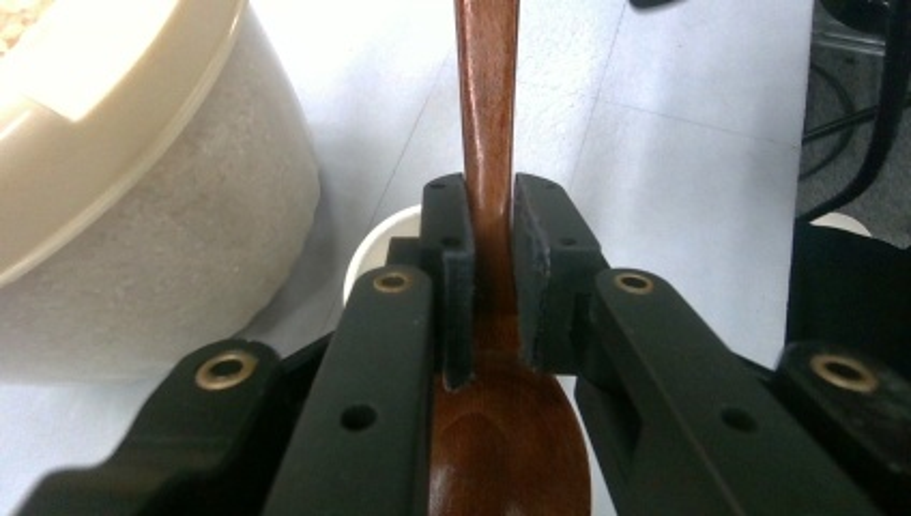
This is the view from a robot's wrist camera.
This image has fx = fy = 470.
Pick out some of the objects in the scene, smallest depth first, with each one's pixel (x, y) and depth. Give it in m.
- white plastic container: [160, 175], 0.121 m
- white bowl: [370, 254], 0.161 m

